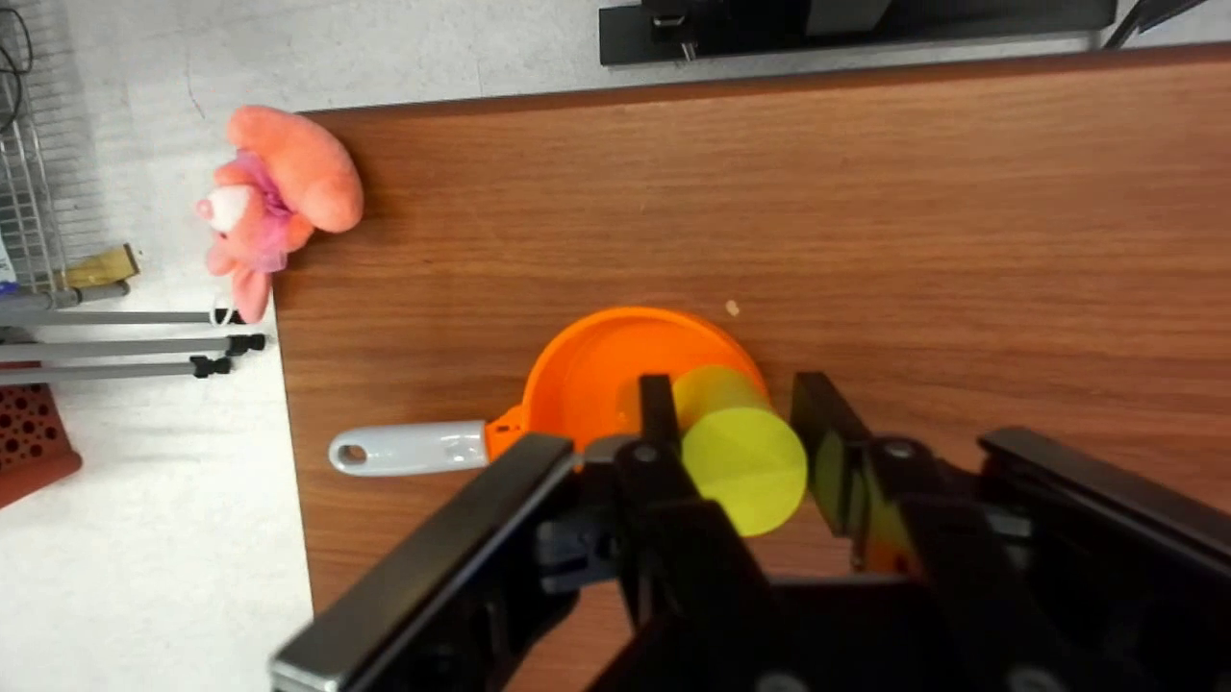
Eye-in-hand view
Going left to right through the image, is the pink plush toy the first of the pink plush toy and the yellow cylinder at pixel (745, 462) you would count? Yes
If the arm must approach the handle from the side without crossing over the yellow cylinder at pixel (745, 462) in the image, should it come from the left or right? Left
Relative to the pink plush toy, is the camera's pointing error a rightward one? Yes
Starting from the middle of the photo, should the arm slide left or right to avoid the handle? Right
